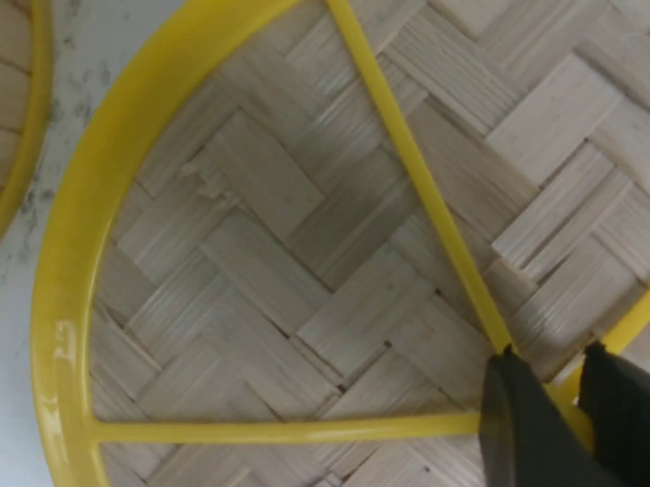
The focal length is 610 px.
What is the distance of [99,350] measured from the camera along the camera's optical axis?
0.167 meters

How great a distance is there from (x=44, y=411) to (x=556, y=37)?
0.166m

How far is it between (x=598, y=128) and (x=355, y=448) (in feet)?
0.334

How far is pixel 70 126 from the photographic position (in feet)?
0.731

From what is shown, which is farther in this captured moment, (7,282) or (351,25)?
(7,282)

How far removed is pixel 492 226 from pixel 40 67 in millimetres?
162

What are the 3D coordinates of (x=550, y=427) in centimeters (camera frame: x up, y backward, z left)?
(-2.6, -8.9, -3.2)

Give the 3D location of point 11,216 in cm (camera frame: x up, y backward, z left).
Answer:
(1.0, -21.9, 11.4)

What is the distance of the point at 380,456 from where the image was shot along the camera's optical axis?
0.158 meters

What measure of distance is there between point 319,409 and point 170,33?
10.6 centimetres

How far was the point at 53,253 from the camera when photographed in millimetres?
165

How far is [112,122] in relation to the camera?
163mm

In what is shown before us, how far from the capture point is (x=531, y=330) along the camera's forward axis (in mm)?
154

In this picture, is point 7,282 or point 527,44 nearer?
point 527,44

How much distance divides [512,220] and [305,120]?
0.058 m

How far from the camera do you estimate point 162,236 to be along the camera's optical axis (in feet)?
0.538

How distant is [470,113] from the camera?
0.157 metres

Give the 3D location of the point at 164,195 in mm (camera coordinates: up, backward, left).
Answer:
(13, -164, 43)

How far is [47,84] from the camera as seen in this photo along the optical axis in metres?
0.218

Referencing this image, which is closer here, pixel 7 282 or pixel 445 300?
pixel 445 300
